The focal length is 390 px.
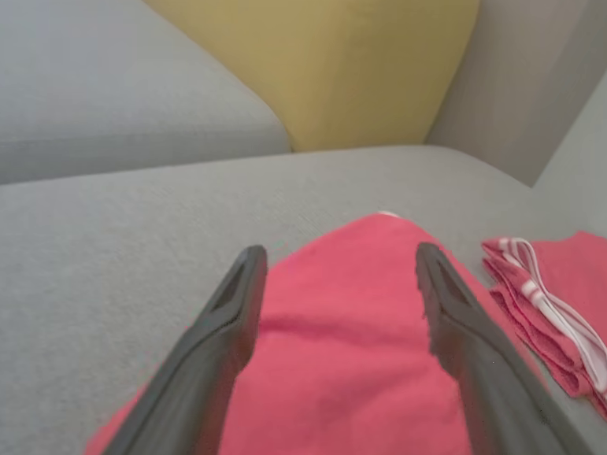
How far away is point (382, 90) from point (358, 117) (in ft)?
0.20

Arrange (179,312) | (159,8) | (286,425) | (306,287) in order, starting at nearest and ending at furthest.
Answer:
(286,425), (306,287), (179,312), (159,8)

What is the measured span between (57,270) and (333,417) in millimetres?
196

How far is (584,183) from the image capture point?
809mm

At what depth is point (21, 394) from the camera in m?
0.18

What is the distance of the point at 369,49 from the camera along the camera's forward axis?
1.961 feet

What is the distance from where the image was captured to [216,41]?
879mm

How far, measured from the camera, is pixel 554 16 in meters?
0.60

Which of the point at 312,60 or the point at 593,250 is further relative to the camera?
the point at 312,60

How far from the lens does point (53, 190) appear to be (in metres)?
0.31

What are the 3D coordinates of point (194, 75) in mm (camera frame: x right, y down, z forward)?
(-180, -253, 649)

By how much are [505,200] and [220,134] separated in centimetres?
41.5

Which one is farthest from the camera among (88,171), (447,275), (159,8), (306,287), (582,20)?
(159,8)

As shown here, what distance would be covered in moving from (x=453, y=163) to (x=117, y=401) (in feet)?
1.86

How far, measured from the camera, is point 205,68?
690 mm

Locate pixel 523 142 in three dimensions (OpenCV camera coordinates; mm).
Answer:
(434, -169, 716)

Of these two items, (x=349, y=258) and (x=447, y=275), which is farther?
(x=349, y=258)

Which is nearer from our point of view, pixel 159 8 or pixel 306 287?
pixel 306 287

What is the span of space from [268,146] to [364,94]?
0.616ft

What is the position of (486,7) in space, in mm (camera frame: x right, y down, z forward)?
(348, -422, 691)

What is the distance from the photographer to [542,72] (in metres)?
0.63

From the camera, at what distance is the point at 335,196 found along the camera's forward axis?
38.8 centimetres

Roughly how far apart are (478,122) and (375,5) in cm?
32.9
